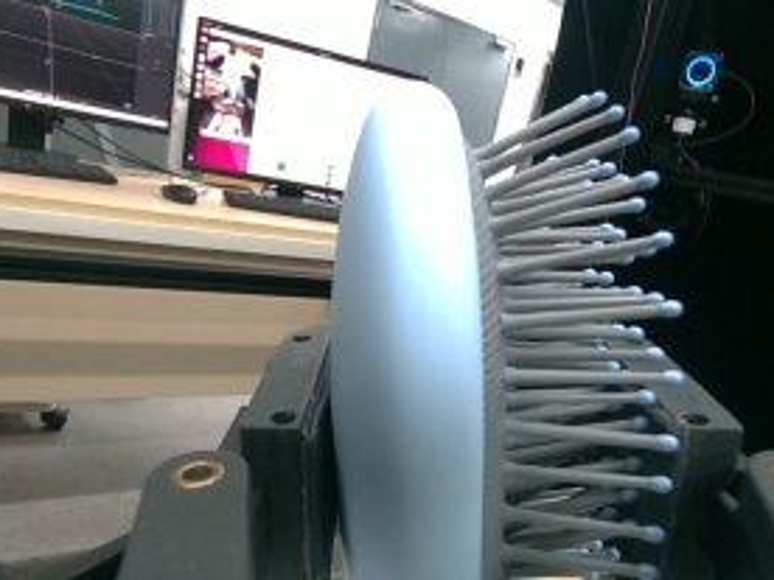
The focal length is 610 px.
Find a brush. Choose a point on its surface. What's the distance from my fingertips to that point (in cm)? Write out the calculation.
Where the fingertips would meet: pixel (451, 376), depth ≈ 11.4 cm
Brush: pixel (458, 326), depth ≈ 7.2 cm
Forward = object depth - fingertip depth = 7.2 - 11.4 = -4.2 cm
Right of the fingertips ≈ -0.3 cm
Down from the fingertips ≈ -0.9 cm
Straight-line distance = √(forward² + right² + down²) = √((-4.2)² + (-0.3)² + (-0.9)²) = 4.3 cm
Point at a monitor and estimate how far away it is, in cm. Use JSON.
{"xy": [54, 57], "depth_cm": 134.5}
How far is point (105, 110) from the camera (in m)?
1.43
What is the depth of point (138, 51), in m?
1.42
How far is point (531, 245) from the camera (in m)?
0.11
